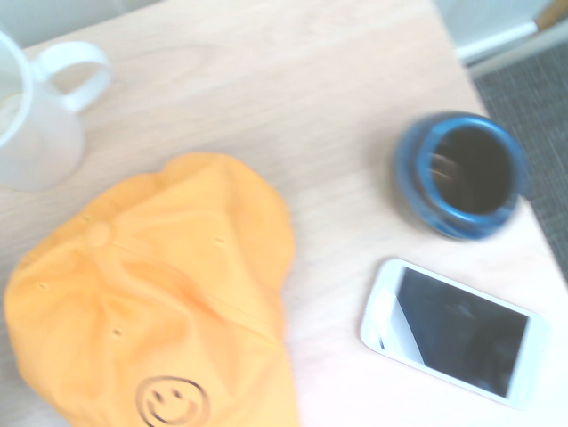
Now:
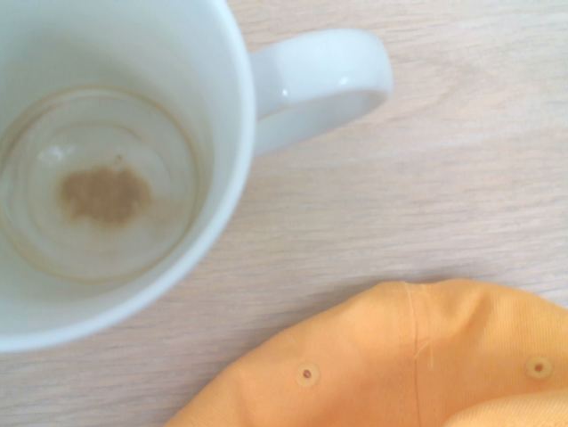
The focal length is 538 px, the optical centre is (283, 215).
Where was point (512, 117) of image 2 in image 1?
[241, 66]
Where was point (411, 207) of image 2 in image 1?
[192, 123]
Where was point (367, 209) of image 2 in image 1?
[167, 128]
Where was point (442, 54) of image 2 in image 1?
[195, 41]
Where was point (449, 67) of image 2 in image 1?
[200, 47]
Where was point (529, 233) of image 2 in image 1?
[261, 126]
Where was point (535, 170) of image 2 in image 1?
[260, 92]
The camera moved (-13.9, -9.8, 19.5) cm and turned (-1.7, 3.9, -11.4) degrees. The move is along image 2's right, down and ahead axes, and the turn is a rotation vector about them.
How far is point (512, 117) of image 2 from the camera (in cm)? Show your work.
In image 1: (241, 66)
Lens distortion: small
With the camera's turn undone = (241, 66) rotated by (1.7, -3.9, 11.4) degrees = (236, 39)
Shift in x = 236 - 512 = -276 px
Pixels from centre = 236 - 283 = -47 px
Depth = (focal length × move right - pixels from centre × move ahead) / shift = (538 × (-13.9) - (-47) × 19.5) / (-276) = (-7478.2 - (-916.5)) / (-276) = -6561.7 / (-276) = 23.8 cm
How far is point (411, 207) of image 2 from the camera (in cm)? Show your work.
In image 1: (192, 123)
Lens distortion: small
With the camera's turn undone = (192, 123) rotated by (1.7, -3.9, 11.4) degrees = (176, 85)
Shift in x = 176 - 411 = -235 px
Pixels from centre = 176 - 283 = -107 px
Depth = (focal length × move right - pixels from centre × move ahead) / shift = (538 × (-13.9) - (-107) × 19.5) / (-235) = (-7478.2 - (-2086.5)) / (-235) = -5391.7 / (-235) = 22.9 cm
